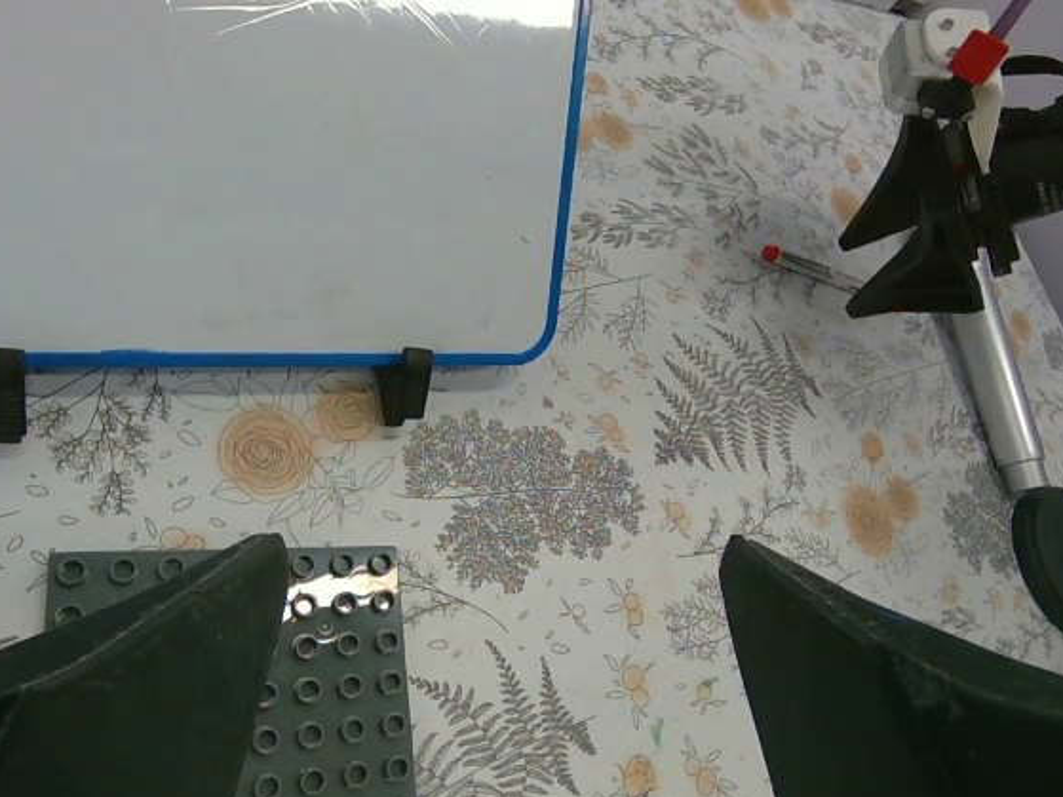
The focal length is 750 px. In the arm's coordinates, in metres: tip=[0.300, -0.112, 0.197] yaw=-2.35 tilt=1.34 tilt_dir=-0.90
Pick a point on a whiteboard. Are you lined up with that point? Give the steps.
Whiteboard: pixel (166, 181)
Spot straight below the gripper: (314, 672)
Error right in the picture ~ -0.087 m
Error up in the picture ~ 0.156 m
Picture right, in the arm's axes = (cos(yaw), sin(yaw)) = (cos(-2.35), sin(-2.35)) = (-0.703, -0.711)
Picture up, in the arm's axes = (-sin(yaw), cos(yaw)) = (0.711, -0.703)
Move = error right * picture right + error up * picture up = -0.087 * (-0.703, -0.711) + 0.156 * (0.711, -0.703) = (0.172, -0.048) m
New position = tip + move = (0.300, -0.112) + (0.172, -0.048) = (0.472, -0.160) m
Length of the move = sqrt(0.172**2 + (-0.048)**2) = 0.179 m
Lined up (within 0.02 m)? 0.179 >= 0.02, so no
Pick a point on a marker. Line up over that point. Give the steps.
Marker: pixel (786, 261)
Spot straight below the gripper: (314, 672)
Error right in the picture ~ 0.287 m
Error up in the picture ~ 0.297 m
Picture right, in the arm's axes = (cos(yaw), sin(yaw)) = (cos(-2.35), sin(-2.35)) = (-0.703, -0.711)
Picture up, in the arm's axes = (-sin(yaw), cos(yaw)) = (0.711, -0.703)
Move = error right * picture right + error up * picture up = 0.287 * (-0.703, -0.711) + 0.297 * (0.711, -0.703) = (0.009, -0.413) m
New position = tip + move = (0.300, -0.112) + (0.009, -0.413) = (0.309, -0.525) m
Length of the move = sqrt(0.009**2 + (-0.413)**2) = 0.413 m
Lined up before the move (within 0.02 m)? 0.413 >= 0.02, so no
